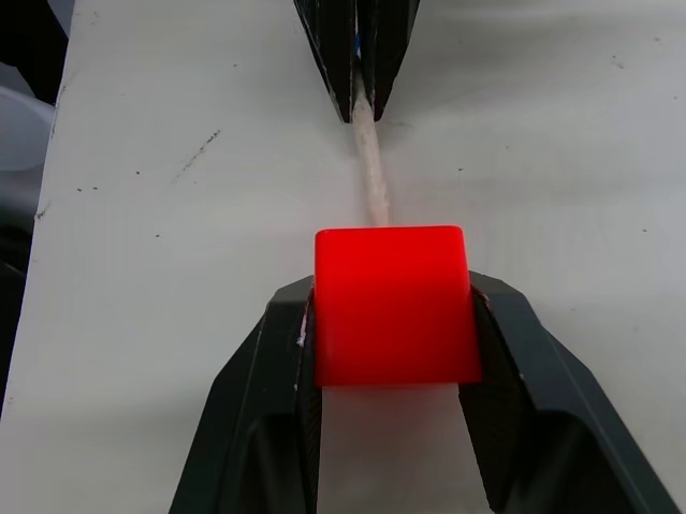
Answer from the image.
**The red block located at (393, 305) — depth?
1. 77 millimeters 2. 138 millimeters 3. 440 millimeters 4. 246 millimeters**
1

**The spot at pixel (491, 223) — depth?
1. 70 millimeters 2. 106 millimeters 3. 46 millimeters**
2

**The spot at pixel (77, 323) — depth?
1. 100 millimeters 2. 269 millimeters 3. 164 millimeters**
1

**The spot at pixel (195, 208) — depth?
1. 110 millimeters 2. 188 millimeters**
1

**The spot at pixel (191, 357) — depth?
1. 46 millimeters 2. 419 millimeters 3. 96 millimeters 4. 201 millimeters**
3

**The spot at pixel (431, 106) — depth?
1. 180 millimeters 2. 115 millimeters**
2

